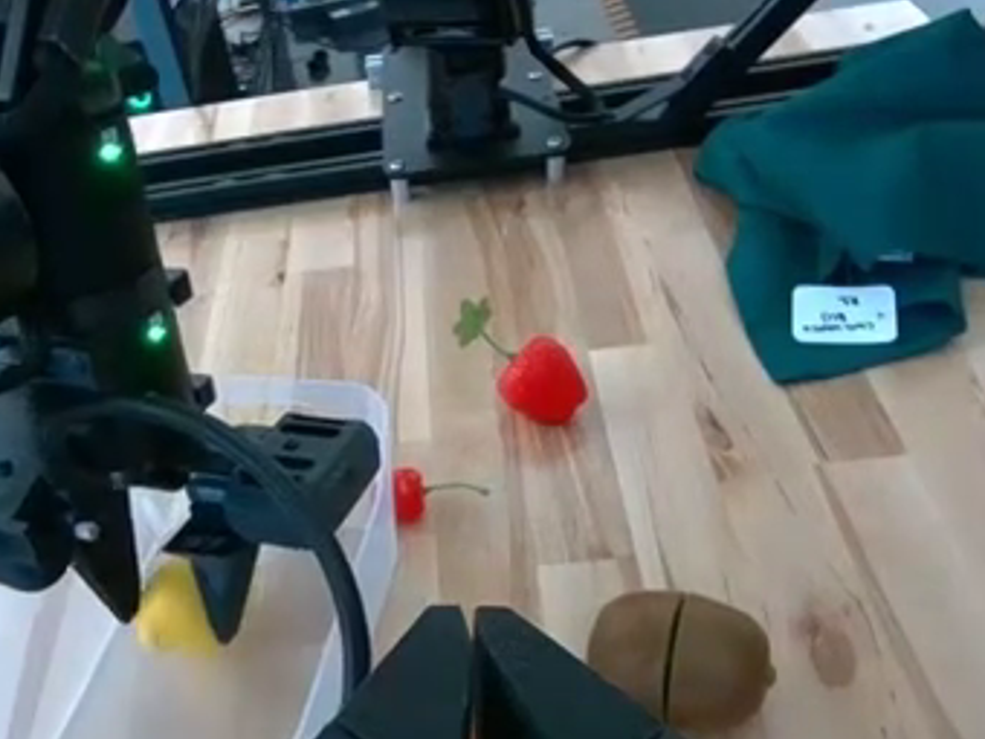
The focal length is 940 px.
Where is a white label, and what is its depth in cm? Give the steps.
Pixel: (838, 314)
Endpoints: (795, 315), (896, 315)
Size in the image = 896 − 795 = 101 px
True size ≈ 5.1 cm
Distance from the camera = focal length × true size ÷ size in the image = 940 × 5.1 ÷ 101 = 47.5 cm
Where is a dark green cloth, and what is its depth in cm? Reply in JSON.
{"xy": [922, 163], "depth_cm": 50.0}
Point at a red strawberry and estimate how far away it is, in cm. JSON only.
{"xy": [543, 381], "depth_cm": 46.9}
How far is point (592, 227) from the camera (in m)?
0.60
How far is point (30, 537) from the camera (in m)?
0.29
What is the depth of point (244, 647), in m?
0.42
